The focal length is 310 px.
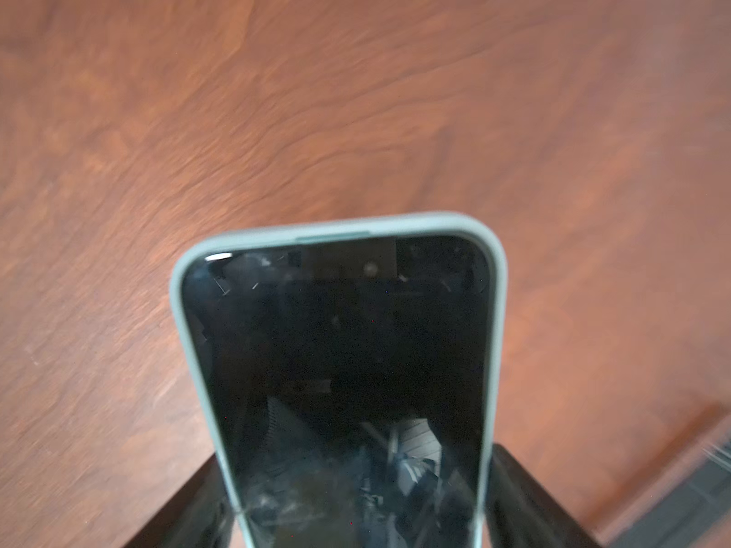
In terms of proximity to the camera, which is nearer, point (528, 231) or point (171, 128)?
point (171, 128)

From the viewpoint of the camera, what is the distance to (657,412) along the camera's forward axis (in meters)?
0.210

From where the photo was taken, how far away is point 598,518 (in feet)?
0.706

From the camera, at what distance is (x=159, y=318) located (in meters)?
0.137

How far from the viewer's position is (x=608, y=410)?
0.201 m

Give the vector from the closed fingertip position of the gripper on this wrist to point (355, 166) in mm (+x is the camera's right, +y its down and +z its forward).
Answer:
(-4, -99, 50)

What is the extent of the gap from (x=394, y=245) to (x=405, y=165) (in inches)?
3.73

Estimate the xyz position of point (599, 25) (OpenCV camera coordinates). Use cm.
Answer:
(11.7, -11.7, 15.8)

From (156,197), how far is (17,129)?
51 millimetres

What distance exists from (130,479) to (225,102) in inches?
6.71

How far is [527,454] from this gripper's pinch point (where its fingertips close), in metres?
0.153

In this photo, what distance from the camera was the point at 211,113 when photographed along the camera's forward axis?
0.422 ft

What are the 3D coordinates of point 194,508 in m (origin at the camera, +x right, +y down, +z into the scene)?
(-0.037, 0.047, 0.064)

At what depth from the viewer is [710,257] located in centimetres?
19.7

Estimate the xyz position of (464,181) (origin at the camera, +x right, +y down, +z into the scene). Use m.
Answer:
(0.050, -0.044, 0.156)

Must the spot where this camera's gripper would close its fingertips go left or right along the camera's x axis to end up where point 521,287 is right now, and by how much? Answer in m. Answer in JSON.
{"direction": "right", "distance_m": 0.088}

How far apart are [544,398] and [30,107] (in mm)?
280

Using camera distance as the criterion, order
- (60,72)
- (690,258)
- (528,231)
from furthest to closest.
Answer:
(690,258), (528,231), (60,72)

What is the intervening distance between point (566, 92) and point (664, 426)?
220mm

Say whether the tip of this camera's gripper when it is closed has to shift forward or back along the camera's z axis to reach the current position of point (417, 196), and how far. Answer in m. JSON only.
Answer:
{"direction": "forward", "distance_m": 0.058}

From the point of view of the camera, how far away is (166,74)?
0.405 ft

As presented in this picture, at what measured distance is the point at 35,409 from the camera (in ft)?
0.434

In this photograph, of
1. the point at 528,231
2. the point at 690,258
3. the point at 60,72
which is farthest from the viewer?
the point at 690,258

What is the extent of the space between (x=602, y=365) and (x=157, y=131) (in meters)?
0.267

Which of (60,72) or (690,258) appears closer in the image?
(60,72)

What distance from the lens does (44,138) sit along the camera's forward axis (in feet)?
0.388
